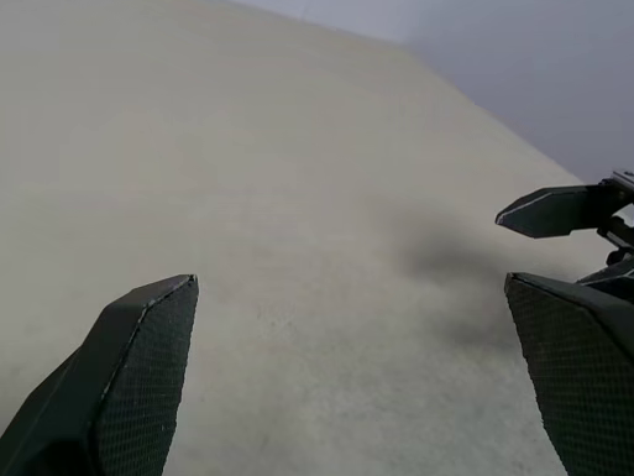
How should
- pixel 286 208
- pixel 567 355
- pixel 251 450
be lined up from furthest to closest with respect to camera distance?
pixel 286 208, pixel 251 450, pixel 567 355

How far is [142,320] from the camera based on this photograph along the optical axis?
7.2 centimetres

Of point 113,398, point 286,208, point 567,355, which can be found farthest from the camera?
point 286,208

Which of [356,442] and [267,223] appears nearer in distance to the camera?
[356,442]

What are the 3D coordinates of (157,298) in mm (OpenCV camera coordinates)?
(-27, 10, 81)

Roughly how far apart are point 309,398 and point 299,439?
1.7 cm

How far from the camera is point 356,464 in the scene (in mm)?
159

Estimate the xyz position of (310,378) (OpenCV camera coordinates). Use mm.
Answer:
(-2, 52, 178)

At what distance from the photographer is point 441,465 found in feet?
0.57

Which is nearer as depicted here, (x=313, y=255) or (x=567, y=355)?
(x=567, y=355)

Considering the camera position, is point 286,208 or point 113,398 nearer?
point 113,398

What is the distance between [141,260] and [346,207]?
12.9cm

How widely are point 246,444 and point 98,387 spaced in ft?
0.33

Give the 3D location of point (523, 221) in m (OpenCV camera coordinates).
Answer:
(0.102, -0.008, 0.244)

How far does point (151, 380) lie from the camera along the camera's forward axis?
0.07m

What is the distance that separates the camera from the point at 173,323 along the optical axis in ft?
0.28

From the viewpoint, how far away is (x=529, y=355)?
0.10 metres

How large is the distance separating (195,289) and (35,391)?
4.4 cm

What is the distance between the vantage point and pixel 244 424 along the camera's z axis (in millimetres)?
153

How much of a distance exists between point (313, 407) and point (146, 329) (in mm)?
109

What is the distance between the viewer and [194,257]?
0.21m

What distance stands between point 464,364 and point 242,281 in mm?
106

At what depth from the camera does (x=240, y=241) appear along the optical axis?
227 millimetres
